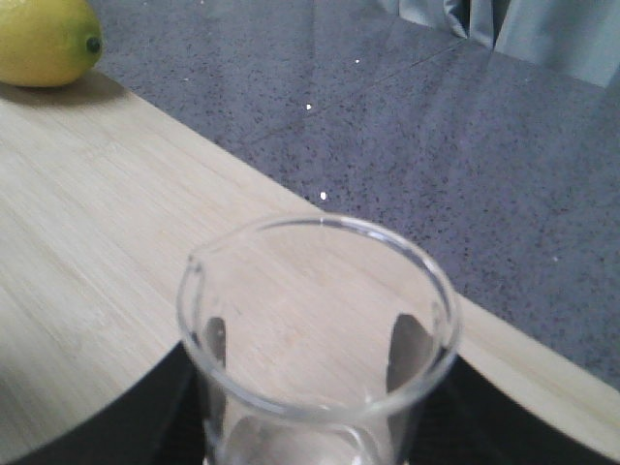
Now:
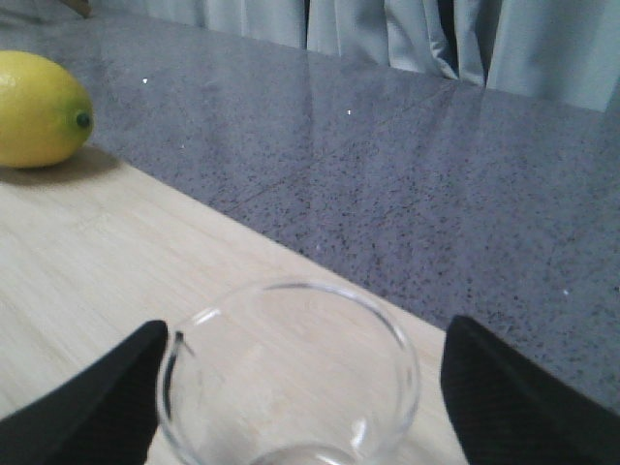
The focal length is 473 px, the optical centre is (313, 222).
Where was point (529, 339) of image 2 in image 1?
[519, 298]
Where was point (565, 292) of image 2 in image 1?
[555, 258]
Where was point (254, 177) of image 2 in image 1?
[260, 119]
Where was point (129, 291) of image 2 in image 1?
[142, 221]
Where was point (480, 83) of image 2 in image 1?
[488, 45]
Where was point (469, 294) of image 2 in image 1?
[466, 253]
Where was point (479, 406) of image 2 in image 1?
on the gripper
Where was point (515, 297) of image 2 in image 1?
[509, 259]
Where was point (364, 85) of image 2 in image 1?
[373, 34]
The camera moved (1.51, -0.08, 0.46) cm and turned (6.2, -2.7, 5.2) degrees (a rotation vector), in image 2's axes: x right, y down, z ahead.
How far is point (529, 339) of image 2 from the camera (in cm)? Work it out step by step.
Same point in image 1: (519, 298)
Lens distortion: small
Without the rotation = (519, 298) rotated by (-6.2, 2.7, -5.2) degrees = (560, 333)
Shift in x = 560 - 529 = 31 px
Pixels from centre = 560 - 313 = 247 px
Depth = (focal length * move right - pixels from centre * move ahead) / shift = (473 * 1.51 - 247 * 0.46) / 31 = (714.23 - 113.62) / 31 = 600.61 / 31 = 19.4 cm
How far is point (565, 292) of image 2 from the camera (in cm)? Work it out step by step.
Same point in image 1: (555, 258)
Lens distortion: small
Without the rotation = (555, 258) rotated by (-6.2, 2.7, -5.2) degrees = (592, 288)
Shift in x = 592 - 565 = 27 px
Pixels from centre = 592 - 313 = 279 px
Depth = (focal length * move right - pixels from centre * move ahead) / shift = (473 * 1.51 - 279 * 0.46) / 27 = (714.23 - 128.34) / 27 = 585.89 / 27 = 21.7 cm
